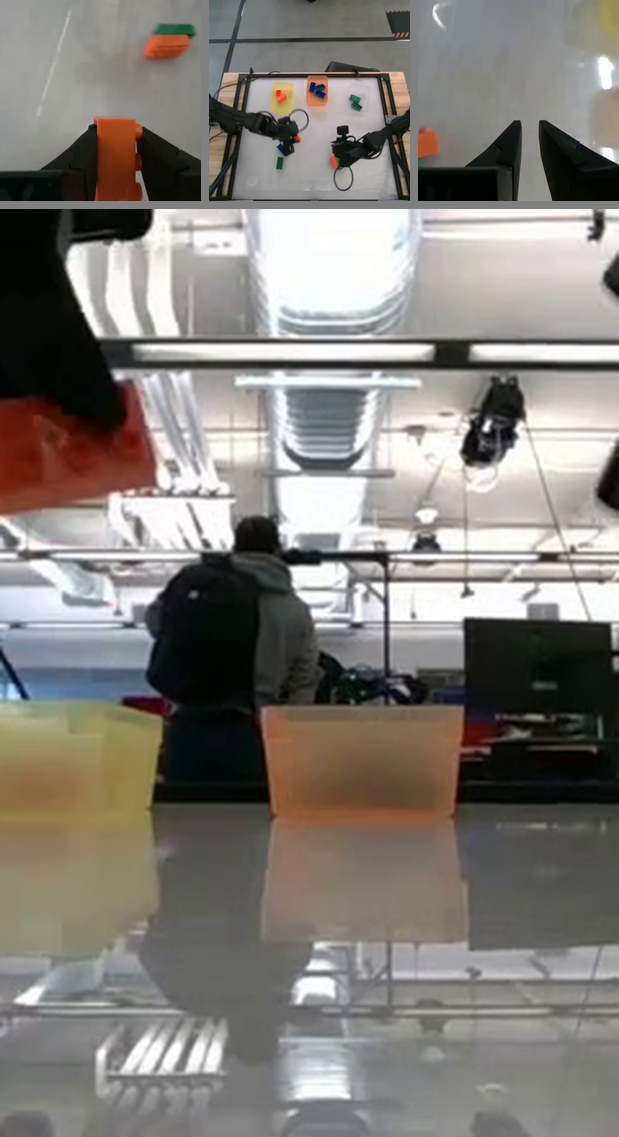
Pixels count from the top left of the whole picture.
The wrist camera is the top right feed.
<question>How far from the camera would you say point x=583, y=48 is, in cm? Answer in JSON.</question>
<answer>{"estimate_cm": 31.5}</answer>
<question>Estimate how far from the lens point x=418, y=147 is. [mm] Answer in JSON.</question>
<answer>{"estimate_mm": 150}</answer>
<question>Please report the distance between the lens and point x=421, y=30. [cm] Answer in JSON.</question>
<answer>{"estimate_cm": 20.4}</answer>
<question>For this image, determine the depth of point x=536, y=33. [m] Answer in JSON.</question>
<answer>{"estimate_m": 0.276}</answer>
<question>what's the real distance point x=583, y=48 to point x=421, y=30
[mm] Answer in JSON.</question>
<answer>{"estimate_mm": 250}</answer>
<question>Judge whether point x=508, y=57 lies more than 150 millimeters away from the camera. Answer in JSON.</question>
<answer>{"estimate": true}</answer>
